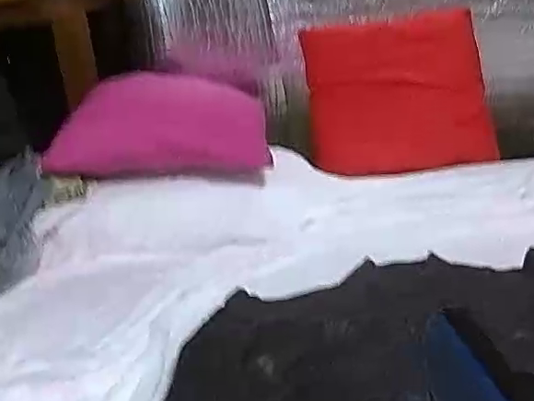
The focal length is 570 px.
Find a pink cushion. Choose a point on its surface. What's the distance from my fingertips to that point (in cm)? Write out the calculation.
Where the fingertips would meet: pixel (183, 297), depth ≈ 13.1 cm
Pink cushion: pixel (160, 123), depth ≈ 94.6 cm
Ahead = object depth - fingertip depth = 94.6 - 13.1 = 81.5 cm
Right of the fingertips ≈ -3.9 cm
Down from the fingertips ≈ -7.8 cm
Distance = √(ahead² + right² + down²) = √(81.5² + (-3.9)² + (-7.8)²) = 82.0 cm
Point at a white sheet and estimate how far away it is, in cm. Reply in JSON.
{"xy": [235, 243], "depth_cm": 85.8}
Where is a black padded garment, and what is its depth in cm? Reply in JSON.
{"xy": [334, 391], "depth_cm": 43.8}
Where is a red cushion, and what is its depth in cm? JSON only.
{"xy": [400, 88], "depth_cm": 111.2}
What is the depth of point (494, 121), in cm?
119.9
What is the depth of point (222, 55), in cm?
131.8
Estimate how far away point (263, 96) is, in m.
1.328
